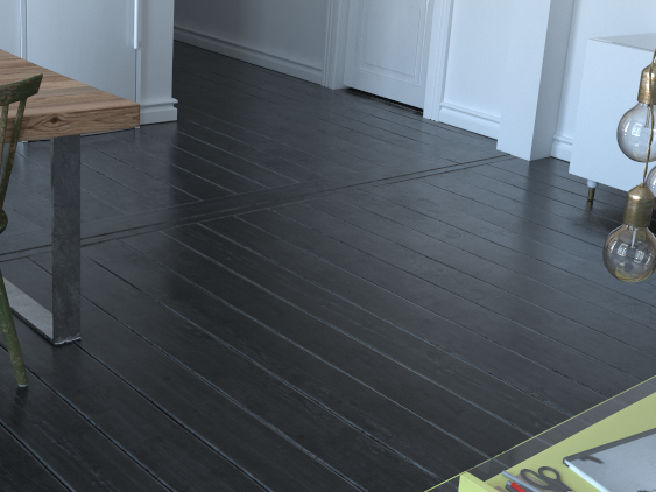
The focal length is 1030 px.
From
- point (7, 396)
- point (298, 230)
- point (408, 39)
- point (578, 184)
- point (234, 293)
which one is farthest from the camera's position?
point (408, 39)

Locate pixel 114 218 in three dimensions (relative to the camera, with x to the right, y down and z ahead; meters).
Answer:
(-0.82, -0.11, 3.98)

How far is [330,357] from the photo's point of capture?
118 inches

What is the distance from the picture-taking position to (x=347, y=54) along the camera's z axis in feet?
21.2

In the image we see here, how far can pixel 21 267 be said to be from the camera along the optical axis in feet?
11.4

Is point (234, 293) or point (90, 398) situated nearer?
point (90, 398)

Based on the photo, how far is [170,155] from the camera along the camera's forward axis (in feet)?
15.9

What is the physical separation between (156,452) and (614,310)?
1708 mm

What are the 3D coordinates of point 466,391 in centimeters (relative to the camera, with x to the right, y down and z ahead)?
(39, 40, 287)

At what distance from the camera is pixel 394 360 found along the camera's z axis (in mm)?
3010

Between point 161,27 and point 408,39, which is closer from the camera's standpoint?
point 161,27

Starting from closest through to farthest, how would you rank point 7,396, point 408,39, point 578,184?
point 7,396 < point 578,184 < point 408,39

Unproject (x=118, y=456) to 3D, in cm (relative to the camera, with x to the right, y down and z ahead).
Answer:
(-49, 49, 247)

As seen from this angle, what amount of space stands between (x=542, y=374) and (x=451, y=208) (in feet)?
4.95

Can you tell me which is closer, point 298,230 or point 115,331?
point 115,331

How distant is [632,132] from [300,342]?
188cm

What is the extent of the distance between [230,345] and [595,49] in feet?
7.46

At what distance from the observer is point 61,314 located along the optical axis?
2947mm

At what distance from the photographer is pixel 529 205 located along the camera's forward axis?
14.8ft

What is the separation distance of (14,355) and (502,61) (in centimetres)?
351

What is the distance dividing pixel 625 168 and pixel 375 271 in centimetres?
139

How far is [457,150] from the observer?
5298mm

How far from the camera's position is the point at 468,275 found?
367 cm
